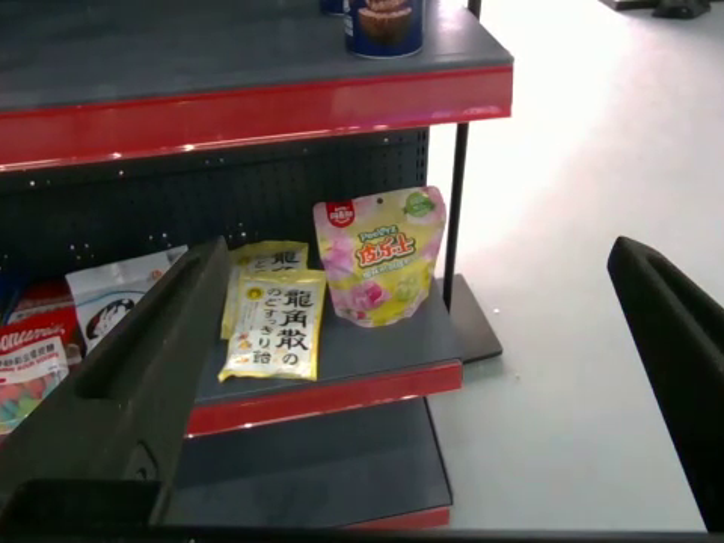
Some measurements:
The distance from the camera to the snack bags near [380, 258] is 26.5 in.
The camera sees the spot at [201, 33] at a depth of 18.1 in.
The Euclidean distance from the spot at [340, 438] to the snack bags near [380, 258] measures 21.5 in.
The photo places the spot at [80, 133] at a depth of 14.4 in.
